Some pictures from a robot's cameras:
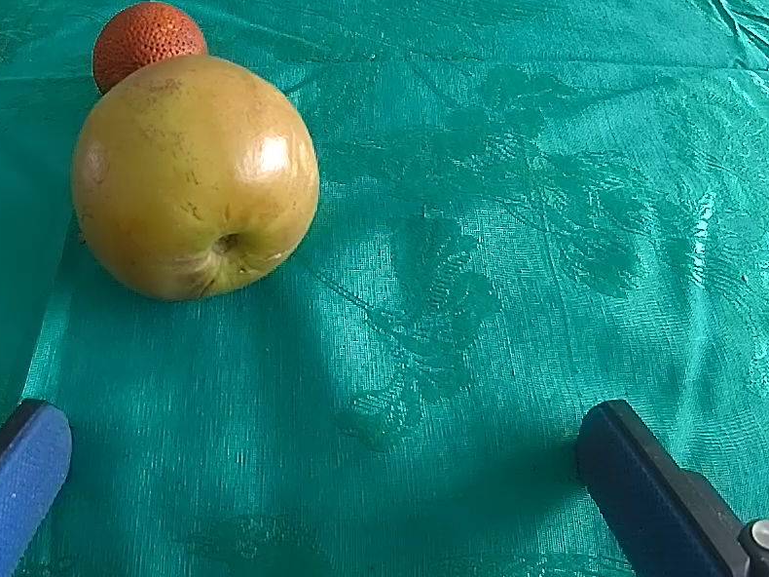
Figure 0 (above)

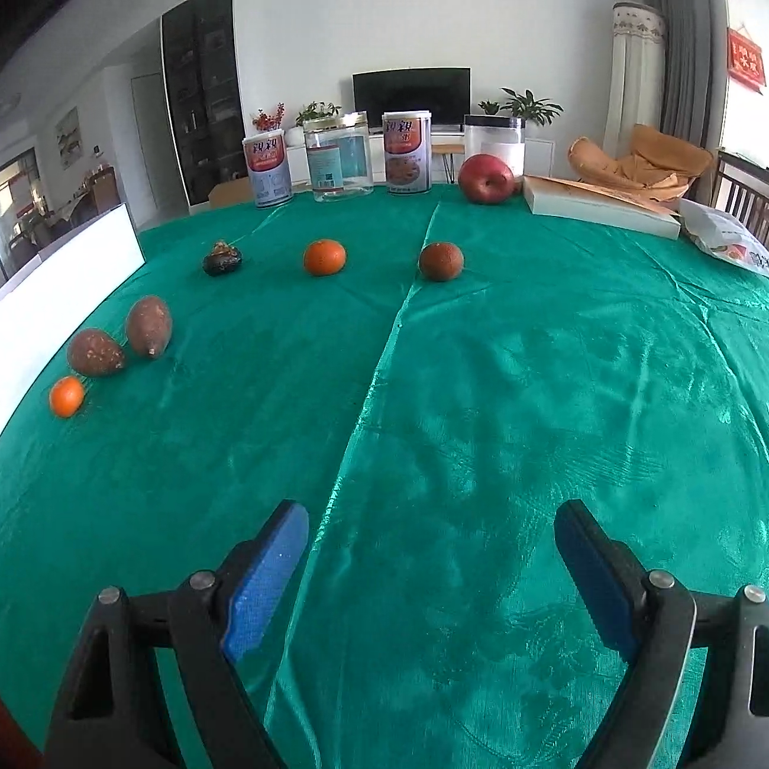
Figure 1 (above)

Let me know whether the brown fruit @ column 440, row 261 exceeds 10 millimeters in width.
yep
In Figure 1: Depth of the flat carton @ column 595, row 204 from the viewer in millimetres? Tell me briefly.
Looking through the camera, the flat carton @ column 595, row 204 is about 352 millimeters away.
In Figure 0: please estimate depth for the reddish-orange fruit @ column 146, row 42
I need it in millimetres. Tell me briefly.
The depth of the reddish-orange fruit @ column 146, row 42 is 140 millimeters.
